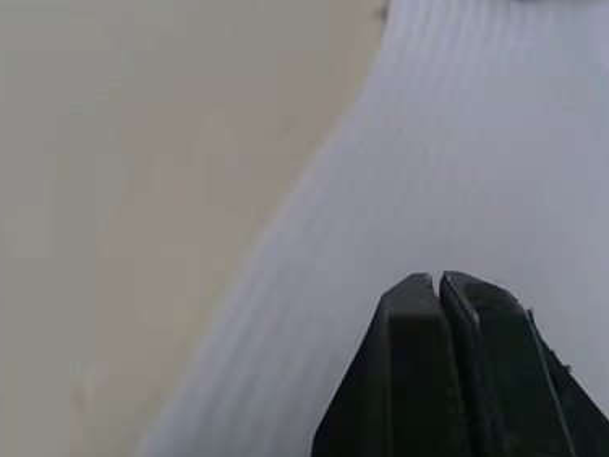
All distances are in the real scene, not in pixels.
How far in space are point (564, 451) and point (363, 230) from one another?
0.227 feet

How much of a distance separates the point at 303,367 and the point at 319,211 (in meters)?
0.034

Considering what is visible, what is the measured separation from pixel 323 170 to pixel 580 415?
3.21 inches

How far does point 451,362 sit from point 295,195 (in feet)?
0.223

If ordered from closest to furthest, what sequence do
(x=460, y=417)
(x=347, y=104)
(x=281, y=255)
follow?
(x=460, y=417) < (x=281, y=255) < (x=347, y=104)

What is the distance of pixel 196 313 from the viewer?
0.372 ft

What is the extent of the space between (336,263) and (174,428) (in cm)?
3.9

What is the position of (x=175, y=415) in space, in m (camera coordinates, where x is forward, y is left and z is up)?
(0.102, 0.020, -0.029)

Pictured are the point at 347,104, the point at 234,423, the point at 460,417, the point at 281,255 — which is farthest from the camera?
the point at 347,104

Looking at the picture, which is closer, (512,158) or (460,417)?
(460,417)

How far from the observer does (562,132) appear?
0.135m

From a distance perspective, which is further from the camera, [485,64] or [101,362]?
[485,64]

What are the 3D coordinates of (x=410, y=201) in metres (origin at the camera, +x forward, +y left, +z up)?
(0.126, -0.021, 0.005)

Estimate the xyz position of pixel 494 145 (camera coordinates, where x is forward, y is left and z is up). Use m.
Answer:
(0.134, -0.041, 0.018)

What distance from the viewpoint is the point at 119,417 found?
0.341ft

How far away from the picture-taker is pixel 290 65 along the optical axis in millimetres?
156

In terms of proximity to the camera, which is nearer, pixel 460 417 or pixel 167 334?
pixel 460 417

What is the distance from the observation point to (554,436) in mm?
59

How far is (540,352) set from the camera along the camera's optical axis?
0.068 m

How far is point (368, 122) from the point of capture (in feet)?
0.464

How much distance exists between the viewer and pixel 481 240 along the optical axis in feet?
0.394

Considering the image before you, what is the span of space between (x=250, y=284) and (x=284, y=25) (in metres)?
0.080

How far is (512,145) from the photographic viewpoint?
0.134 metres
